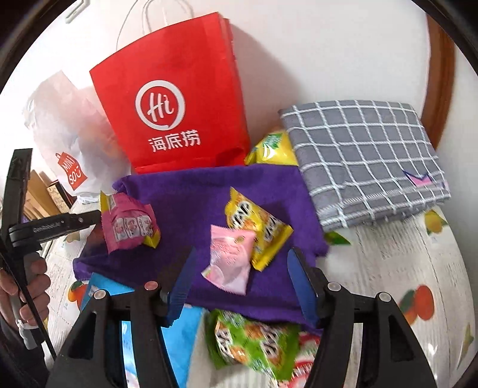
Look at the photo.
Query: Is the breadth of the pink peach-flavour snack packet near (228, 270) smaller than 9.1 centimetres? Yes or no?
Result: Yes.
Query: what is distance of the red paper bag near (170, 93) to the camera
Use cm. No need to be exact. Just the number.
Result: 21
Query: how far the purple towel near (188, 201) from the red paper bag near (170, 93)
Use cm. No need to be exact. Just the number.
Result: 17
